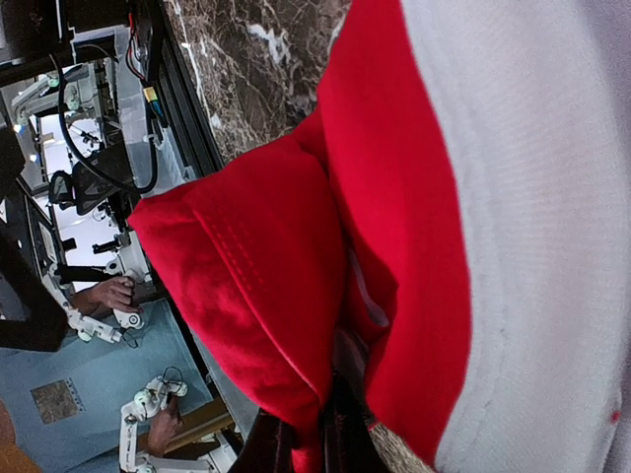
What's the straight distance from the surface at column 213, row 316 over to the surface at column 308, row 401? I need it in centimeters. 2.8
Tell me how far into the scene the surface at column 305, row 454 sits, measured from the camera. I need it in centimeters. 6.1
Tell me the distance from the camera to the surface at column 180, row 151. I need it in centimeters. 24.8
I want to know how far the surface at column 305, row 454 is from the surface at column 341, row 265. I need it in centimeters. 4.4
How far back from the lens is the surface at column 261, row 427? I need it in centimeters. 6.6
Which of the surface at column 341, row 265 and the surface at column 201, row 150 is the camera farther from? surface at column 201, row 150
